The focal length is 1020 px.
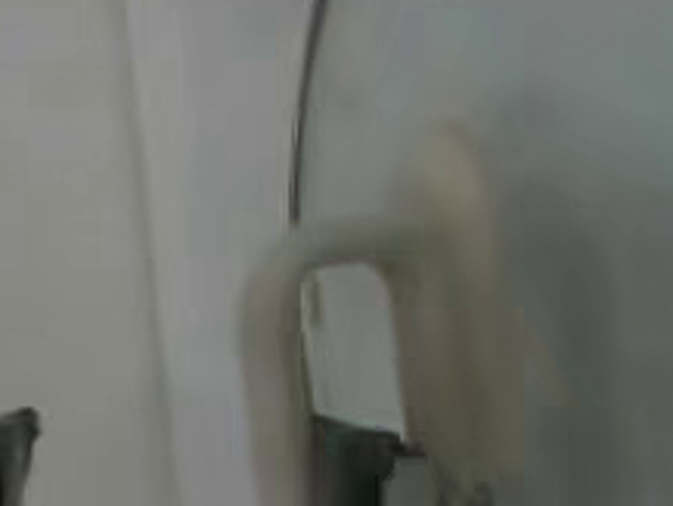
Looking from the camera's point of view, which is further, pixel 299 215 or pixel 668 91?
pixel 299 215

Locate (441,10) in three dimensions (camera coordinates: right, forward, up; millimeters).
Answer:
(24, 254, 59)

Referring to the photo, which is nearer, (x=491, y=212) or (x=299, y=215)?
(x=491, y=212)

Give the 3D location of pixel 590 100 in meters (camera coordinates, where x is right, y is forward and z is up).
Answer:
(0.049, 0.213, 0.030)

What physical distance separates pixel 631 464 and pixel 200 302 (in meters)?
0.289

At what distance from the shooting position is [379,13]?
0.914 feet

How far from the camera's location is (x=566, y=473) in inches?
10.54

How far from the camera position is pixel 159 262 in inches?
21.29

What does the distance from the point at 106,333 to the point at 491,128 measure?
0.355 meters

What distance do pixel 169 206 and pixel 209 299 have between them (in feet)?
0.210

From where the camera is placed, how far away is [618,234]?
21.3 centimetres

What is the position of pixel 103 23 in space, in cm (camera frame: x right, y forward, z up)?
(-13.0, 55.2, 12.8)

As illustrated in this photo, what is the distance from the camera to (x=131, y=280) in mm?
565

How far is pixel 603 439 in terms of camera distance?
0.256 m

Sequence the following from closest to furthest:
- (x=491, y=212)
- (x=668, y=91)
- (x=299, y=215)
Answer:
(x=668, y=91) → (x=491, y=212) → (x=299, y=215)

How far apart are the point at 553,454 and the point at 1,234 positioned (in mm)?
360

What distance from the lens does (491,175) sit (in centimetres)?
26.5

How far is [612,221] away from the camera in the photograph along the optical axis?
214 millimetres

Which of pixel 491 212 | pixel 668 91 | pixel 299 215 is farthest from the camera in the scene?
pixel 299 215

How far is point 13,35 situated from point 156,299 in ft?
0.544

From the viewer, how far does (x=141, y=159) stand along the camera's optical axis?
1.791 ft

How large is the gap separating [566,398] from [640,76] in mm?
93
